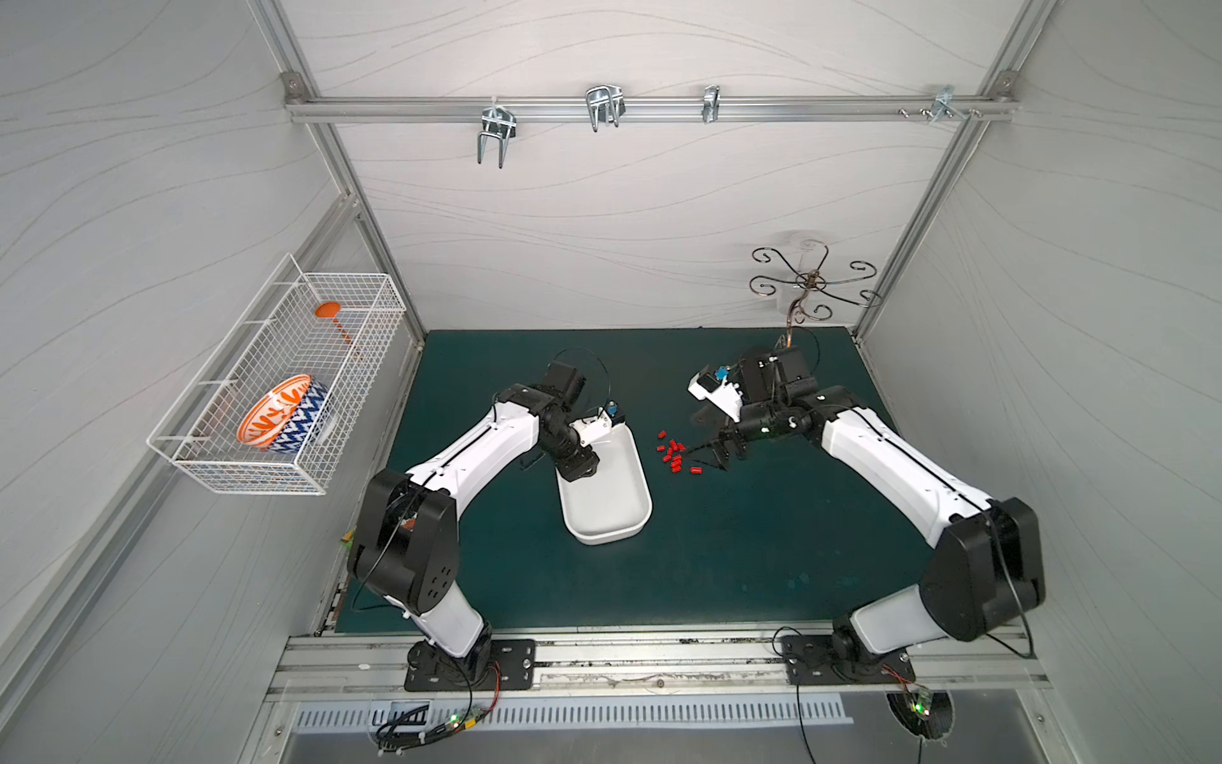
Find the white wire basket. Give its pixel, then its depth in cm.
(276, 409), 66.2 cm
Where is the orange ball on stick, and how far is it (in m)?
(328, 310), 0.812 m
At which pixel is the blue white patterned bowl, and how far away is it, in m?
(305, 426), 0.597 m
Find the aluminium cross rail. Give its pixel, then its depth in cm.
(299, 107), 77.9 cm
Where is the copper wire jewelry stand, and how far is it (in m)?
(811, 286), 0.879 m
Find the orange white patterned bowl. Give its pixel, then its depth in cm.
(284, 421), 58.3 cm
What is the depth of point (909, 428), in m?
1.092
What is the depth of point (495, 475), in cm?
55.8
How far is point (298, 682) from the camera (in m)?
0.742
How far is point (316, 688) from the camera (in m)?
0.734
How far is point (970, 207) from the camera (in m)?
0.904
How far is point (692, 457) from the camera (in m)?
0.748
